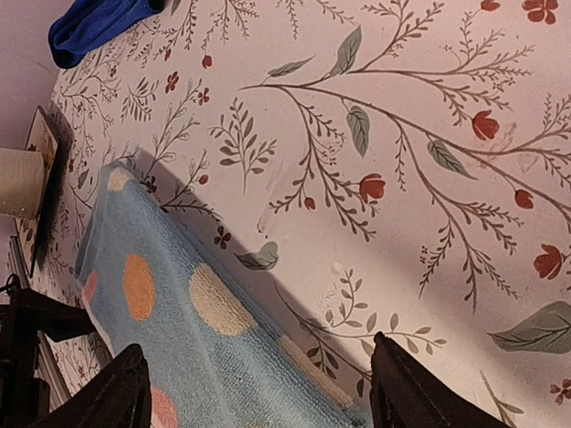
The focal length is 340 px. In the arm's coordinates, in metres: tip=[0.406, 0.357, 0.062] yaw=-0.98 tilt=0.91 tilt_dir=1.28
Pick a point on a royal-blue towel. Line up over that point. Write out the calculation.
Royal-blue towel: at (97, 17)
Where the gripper would land: (338, 328)
Error right in the picture ~ -0.273 m
Error up in the picture ~ 0.319 m
Picture right, in the arm's axes = (cos(yaw), sin(yaw)) = (cos(-0.98), sin(-0.98)) = (0.557, -0.830)
Picture up, in the arm's axes = (-sin(yaw), cos(yaw)) = (0.830, 0.557)
Move = error right * picture right + error up * picture up = -0.273 * (0.557, -0.830) + 0.319 * (0.830, 0.557) = (0.113, 0.404) m
Target = tip + move = (0.406, 0.357) + (0.113, 0.404) = (0.519, 0.761) m
Distance to move = sqrt(0.113**2 + 0.404**2) = 0.420 m
Lined up before moving (within 0.02 m)? 0.420 >= 0.02, so no
